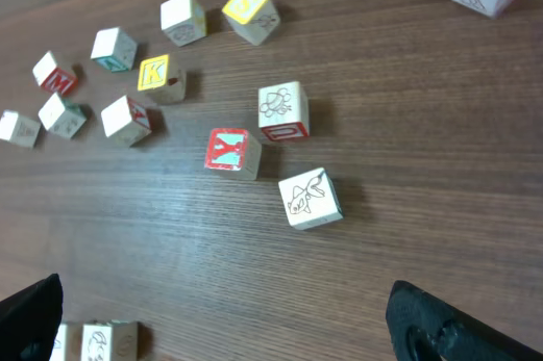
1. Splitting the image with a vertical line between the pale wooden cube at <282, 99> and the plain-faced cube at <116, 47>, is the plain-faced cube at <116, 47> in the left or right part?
left
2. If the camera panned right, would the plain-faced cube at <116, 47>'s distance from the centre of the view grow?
yes
